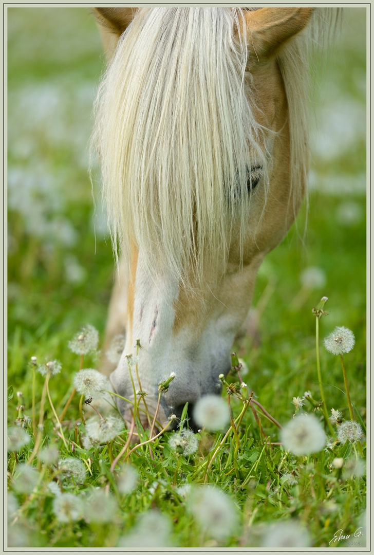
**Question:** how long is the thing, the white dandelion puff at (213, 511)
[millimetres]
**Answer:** 48

